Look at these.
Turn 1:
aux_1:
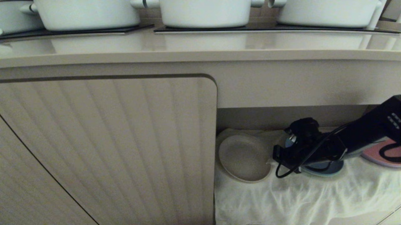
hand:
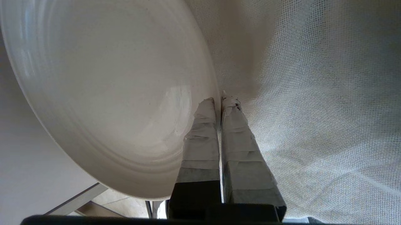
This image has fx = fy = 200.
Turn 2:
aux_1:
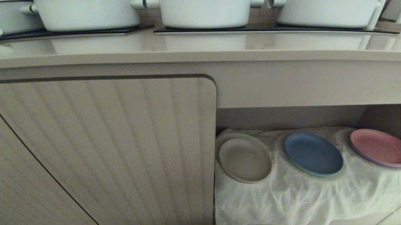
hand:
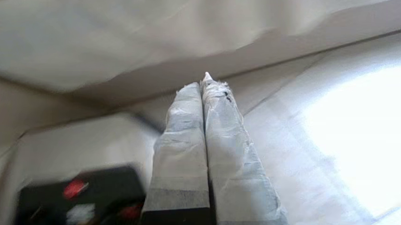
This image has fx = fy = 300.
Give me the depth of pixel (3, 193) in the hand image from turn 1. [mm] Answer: Pixel (3, 193) in the hand image from turn 1 sits about 197 millimeters away.
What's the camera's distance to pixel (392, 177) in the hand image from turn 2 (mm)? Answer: Looks like 681 millimeters.
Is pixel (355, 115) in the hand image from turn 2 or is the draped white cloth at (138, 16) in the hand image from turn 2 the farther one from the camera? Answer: The farther one is pixel (355, 115) in the hand image from turn 2.
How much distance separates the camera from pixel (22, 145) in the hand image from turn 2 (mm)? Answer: That's 591 millimeters.
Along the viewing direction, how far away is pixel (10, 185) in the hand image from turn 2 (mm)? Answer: Pixel (10, 185) in the hand image from turn 2 sits about 585 millimeters away.
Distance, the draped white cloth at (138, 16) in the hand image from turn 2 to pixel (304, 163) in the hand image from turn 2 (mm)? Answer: The distance is about 562 millimeters.
